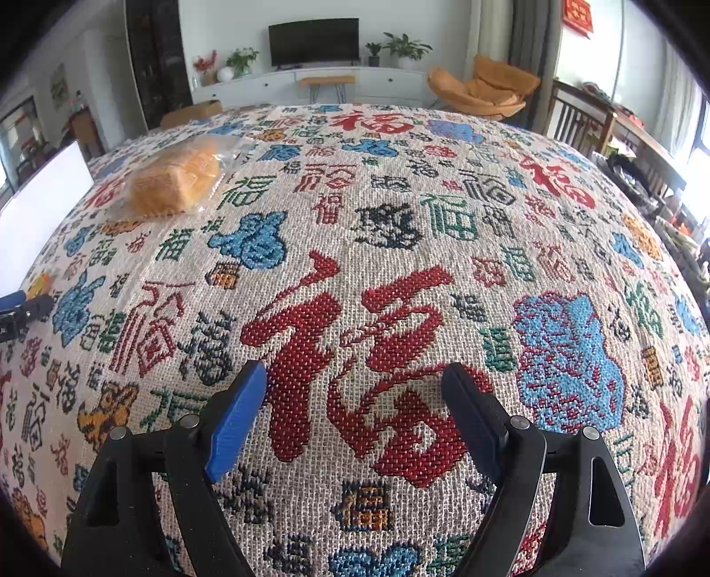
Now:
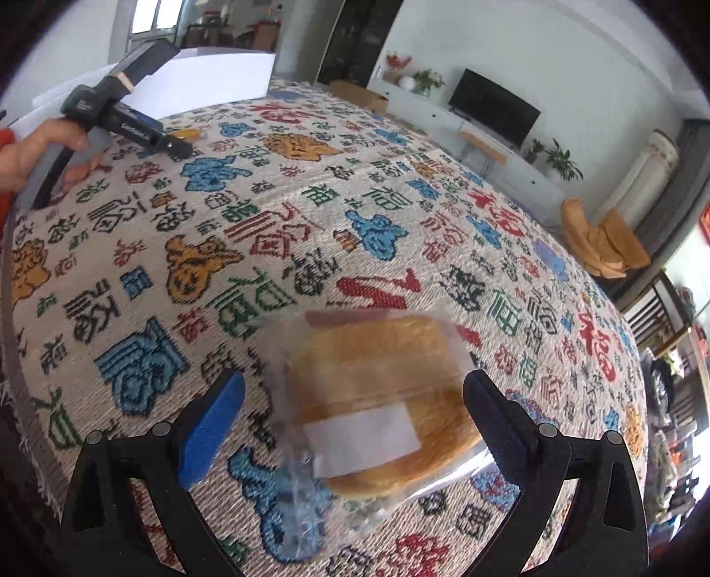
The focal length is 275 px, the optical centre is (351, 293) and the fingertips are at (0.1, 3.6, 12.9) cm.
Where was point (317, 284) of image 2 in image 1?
[222, 358]
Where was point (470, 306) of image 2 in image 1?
[409, 240]
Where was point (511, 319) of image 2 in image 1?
[462, 220]
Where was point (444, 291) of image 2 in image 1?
[368, 246]
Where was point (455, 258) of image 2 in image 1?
[356, 199]
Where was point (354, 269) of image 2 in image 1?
[249, 306]
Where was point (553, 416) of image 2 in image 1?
[575, 292]
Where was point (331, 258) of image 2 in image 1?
[219, 314]
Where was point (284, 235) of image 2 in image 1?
[159, 323]
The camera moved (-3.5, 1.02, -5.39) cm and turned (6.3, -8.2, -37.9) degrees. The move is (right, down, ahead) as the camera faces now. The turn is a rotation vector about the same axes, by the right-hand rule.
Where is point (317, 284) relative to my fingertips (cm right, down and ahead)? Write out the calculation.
Same point in image 1: (222, 358)
Lens distortion: too large to triangulate
Depth ~ 18.2 cm
Right of the camera = (x - centre x) * depth / focal length = (317 - 351) * 18.2 / 275 = -2.3 cm
Down from the camera = (y - centre y) * depth / focal length = (284 - 293) * 18.2 / 275 = -0.6 cm
From the fingertips = (right, down, depth) - fingertips = (-2.3, -0.6, 18.2) - (0.1, 3.6, 12.9) = (-2.4, -4.2, 5.3) cm
Between the fingers? no
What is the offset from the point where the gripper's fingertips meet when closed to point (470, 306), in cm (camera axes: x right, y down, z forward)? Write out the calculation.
Same point in image 1: (409, 240)
Lens distortion: small
Corrected for the turn = (409, 240) rotated by (-6.3, 8.2, 37.9) degrees = (460, 328)
Parallax in y = 328 - 306 = 22 px
Pixels from centre = 328 - 293 = 35 px
Depth = (focal length * move down - pixels from centre * move ahead) / parallax = (275 * 1.02 - 35 * (-5.39)) / 22 = (280.5 - (-188.65)) / 22 = 469.15 / 22 = 21.3 cm
Right of the camera ~ 9.9 cm
Down from the camera ~ 1.0 cm
From the fingertips = (right, down, depth) - fingertips = (9.9, 1.0, 21.3) - (0.1, 3.6, 12.9) = (9.8, -2.6, 8.4) cm
Between the fingers? no
